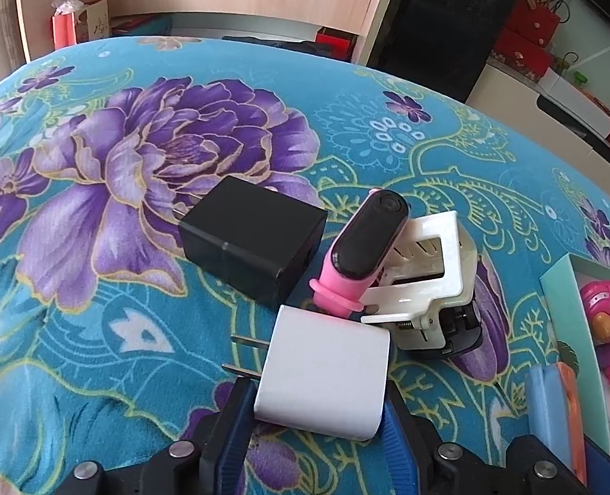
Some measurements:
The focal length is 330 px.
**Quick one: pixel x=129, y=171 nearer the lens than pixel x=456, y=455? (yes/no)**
no

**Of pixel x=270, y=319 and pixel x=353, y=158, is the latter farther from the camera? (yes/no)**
yes

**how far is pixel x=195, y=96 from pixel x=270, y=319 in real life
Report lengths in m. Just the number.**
0.188

